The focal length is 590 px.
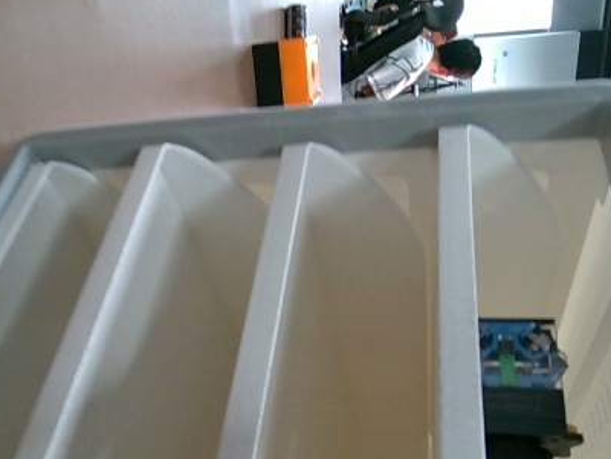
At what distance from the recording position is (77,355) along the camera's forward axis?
0.20 meters

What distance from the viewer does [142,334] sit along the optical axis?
0.23m

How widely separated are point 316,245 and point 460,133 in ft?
0.24

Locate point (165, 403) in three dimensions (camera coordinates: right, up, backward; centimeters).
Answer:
(-5.6, -7.0, -23.1)

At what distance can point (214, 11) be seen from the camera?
598mm

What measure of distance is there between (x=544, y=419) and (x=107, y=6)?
36.0cm

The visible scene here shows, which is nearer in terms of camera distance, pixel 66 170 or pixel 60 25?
pixel 66 170

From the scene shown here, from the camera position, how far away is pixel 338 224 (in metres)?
0.26

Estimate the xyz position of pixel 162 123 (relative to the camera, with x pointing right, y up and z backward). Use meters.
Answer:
(-0.067, 0.050, -0.279)

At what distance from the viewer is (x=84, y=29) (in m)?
0.37

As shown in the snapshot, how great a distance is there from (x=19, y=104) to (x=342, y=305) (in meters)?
0.20

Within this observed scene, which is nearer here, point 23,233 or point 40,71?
point 23,233

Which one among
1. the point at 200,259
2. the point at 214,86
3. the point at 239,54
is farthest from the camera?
the point at 239,54

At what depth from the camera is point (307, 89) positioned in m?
0.72

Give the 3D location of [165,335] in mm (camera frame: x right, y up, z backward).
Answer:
(-59, -45, -245)

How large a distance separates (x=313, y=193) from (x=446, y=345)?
0.10m

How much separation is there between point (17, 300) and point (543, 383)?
0.696 feet

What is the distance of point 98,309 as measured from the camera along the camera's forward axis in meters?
0.22

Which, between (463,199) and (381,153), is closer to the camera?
(463,199)

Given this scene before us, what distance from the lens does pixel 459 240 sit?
0.21m

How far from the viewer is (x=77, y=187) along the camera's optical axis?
0.29 meters

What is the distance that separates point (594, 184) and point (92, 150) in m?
0.22

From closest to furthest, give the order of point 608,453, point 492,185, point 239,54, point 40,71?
point 608,453, point 492,185, point 40,71, point 239,54
